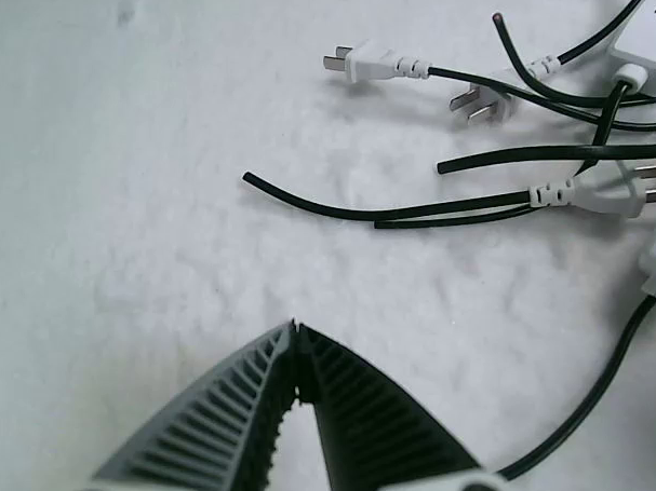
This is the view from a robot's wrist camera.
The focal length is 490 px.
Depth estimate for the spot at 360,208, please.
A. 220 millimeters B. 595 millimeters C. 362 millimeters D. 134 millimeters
A
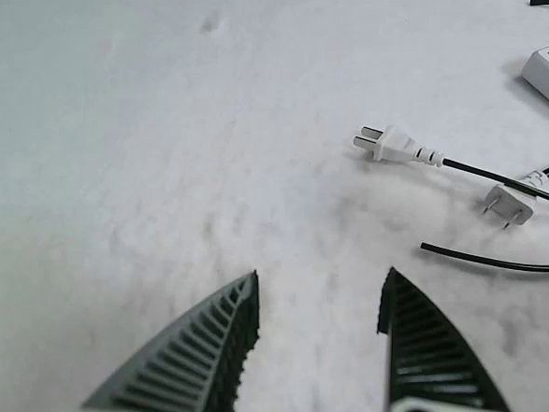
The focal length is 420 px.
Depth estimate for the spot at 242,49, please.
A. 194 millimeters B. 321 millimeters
B
